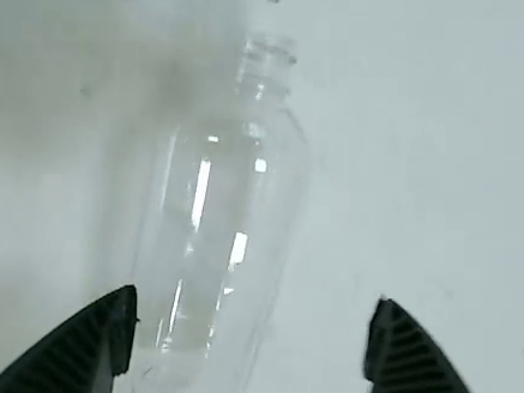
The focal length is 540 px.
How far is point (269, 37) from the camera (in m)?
0.16
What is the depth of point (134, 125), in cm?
16.6
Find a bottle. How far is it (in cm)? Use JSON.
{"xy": [230, 171], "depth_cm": 17.3}
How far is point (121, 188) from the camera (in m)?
0.17
